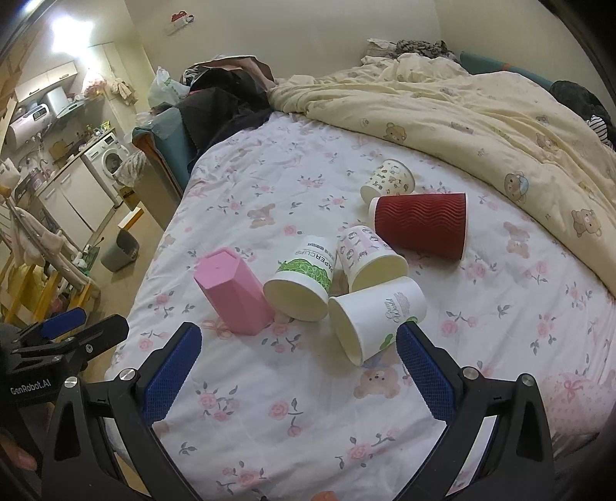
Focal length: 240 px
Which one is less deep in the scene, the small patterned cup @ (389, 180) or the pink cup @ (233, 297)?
pink cup
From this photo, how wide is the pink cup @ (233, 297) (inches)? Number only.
2
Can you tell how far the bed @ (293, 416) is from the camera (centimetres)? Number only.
19
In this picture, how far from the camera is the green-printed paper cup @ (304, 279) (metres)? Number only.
0.23
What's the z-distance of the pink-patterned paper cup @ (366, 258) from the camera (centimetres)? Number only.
22
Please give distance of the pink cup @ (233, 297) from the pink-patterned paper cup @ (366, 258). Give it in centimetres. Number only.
14
